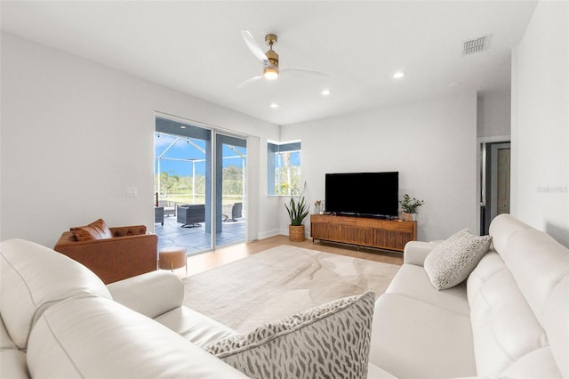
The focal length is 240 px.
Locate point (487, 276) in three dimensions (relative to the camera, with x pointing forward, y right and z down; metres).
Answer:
(1.28, 1.08, 0.46)

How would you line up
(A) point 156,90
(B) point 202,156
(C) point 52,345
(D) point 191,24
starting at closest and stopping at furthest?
(C) point 52,345 < (D) point 191,24 < (A) point 156,90 < (B) point 202,156

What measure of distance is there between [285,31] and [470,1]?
5.09ft

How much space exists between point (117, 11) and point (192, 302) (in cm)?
274

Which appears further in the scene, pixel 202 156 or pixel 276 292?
pixel 202 156

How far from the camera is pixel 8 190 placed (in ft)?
7.95

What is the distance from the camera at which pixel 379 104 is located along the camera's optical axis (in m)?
4.43

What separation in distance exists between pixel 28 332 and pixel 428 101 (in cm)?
512

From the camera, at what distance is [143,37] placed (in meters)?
2.45

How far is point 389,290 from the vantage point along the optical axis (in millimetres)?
1619

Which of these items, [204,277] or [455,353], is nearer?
[455,353]

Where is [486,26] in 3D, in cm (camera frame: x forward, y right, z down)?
(226, 190, -153)

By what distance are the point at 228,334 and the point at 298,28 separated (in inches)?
99.7

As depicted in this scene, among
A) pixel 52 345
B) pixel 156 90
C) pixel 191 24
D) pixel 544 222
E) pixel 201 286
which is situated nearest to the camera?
pixel 52 345

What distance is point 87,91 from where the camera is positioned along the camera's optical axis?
292 cm

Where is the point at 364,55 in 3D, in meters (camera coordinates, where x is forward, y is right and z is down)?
(2.76, 0.92, -1.54)

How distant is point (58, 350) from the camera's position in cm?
46

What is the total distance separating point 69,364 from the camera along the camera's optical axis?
0.42m

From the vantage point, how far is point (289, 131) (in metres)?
5.86

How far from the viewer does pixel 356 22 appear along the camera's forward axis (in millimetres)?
2205

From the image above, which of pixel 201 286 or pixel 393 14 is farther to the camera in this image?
pixel 201 286

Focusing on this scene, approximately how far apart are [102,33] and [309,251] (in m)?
3.96

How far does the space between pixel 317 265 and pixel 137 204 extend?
271 centimetres
